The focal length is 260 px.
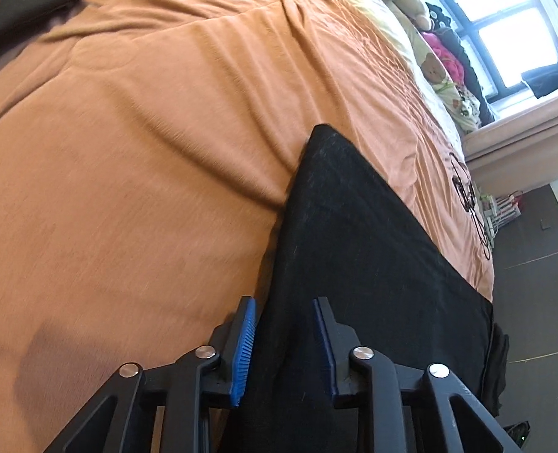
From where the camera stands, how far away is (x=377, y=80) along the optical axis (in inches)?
15.48

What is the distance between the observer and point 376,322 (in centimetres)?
17.0

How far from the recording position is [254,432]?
0.292 ft

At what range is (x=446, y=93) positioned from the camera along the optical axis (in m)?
1.177

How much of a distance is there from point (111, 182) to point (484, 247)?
938 millimetres

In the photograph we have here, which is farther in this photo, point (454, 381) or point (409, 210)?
point (409, 210)

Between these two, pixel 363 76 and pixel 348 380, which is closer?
pixel 348 380

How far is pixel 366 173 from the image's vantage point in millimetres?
204

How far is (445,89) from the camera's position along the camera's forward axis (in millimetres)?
1159

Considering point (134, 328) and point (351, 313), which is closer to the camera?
point (134, 328)

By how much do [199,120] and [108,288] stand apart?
10.7 centimetres

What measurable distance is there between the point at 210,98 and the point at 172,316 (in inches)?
5.37

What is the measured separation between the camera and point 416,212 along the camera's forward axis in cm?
34.3

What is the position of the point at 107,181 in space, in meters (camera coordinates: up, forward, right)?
(0.022, 0.100, -0.081)

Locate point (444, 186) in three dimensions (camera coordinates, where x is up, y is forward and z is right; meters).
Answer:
(0.095, 0.486, 0.375)

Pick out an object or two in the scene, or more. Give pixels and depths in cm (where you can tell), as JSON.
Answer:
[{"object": "orange bedspread", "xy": [133, 136], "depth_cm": 11.5}, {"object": "dark floor", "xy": [540, 281]}, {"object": "window", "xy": [507, 11]}]

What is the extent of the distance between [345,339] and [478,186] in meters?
1.984

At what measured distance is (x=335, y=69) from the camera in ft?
0.970
